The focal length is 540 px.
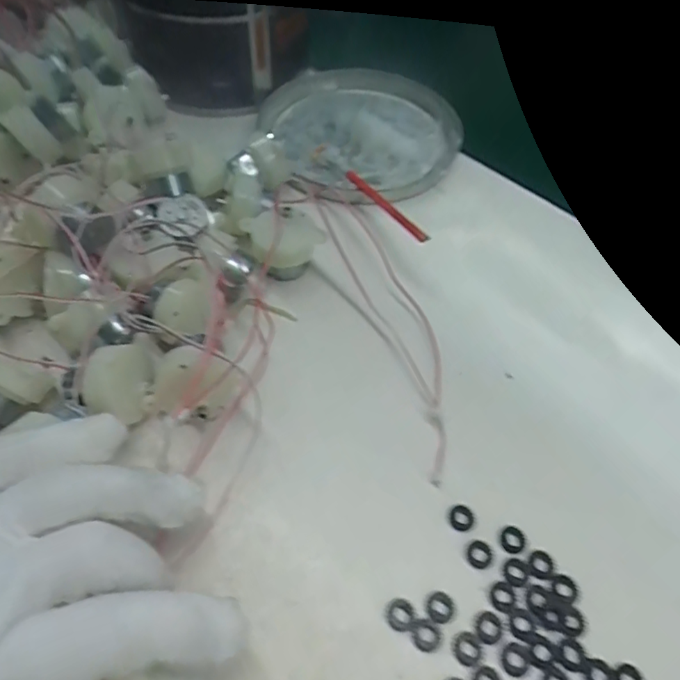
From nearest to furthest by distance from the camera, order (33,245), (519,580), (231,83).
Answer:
(519,580), (33,245), (231,83)

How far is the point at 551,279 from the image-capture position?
11.65 inches

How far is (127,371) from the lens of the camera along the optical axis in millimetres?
221

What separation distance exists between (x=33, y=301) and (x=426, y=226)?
20.9 centimetres

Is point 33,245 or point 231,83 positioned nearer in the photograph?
point 33,245

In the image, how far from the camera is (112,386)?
8.62 inches

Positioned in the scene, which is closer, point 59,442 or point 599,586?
point 59,442

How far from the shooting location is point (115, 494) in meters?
0.175

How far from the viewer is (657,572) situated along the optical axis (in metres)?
0.209

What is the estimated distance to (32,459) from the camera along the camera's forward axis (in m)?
0.177

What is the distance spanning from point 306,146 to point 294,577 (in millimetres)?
282

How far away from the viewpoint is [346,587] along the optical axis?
0.199m

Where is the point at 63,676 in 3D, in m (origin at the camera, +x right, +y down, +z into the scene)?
(-0.071, 0.087, 0.140)

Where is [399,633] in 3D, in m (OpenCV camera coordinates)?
(0.021, 0.103, 0.191)

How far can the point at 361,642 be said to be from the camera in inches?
7.45

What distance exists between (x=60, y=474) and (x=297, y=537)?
8.8 cm

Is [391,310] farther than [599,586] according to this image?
Yes

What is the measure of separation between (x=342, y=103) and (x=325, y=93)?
16 mm

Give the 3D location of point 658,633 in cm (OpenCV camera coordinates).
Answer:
(11.5, 10.5, 19.5)

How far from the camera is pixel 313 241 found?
0.909ft

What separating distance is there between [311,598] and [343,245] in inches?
6.57

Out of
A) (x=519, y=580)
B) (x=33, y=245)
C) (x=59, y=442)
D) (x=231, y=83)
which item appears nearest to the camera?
(x=59, y=442)

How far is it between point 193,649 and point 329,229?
0.194 meters
